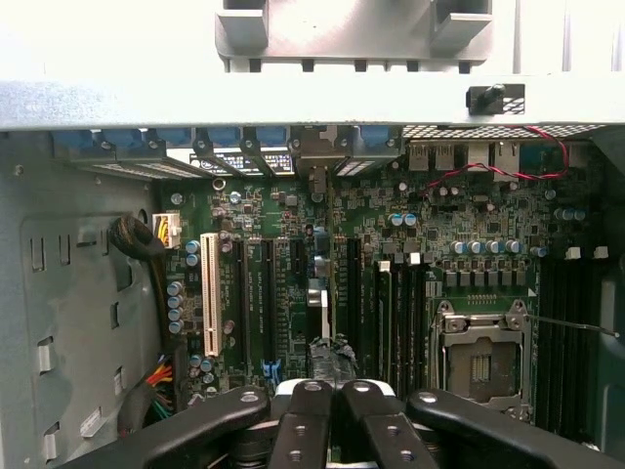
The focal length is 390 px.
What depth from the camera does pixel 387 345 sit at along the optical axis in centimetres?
28.0

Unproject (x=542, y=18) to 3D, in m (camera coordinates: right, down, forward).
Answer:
(0.175, -0.168, 0.289)

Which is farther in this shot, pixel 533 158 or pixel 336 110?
pixel 533 158

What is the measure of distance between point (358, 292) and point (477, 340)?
3.77 inches

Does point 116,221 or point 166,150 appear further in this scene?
point 116,221

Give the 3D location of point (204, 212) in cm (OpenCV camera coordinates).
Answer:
(-7.6, -1.9, 27.4)

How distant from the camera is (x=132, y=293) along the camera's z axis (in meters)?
0.241

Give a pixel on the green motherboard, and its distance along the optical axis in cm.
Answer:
(459, 235), 28.0 cm

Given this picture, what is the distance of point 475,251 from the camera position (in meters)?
0.276

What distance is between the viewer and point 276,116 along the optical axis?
124 mm

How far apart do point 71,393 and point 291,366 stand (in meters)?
0.146

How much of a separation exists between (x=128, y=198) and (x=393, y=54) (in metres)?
0.212

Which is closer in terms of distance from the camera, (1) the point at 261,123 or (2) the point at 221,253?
(1) the point at 261,123

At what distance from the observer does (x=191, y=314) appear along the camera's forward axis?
0.278 m

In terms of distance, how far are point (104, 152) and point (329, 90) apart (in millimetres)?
104

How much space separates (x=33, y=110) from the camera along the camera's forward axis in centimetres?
12.2

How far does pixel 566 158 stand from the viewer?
247 mm

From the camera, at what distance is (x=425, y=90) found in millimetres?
124
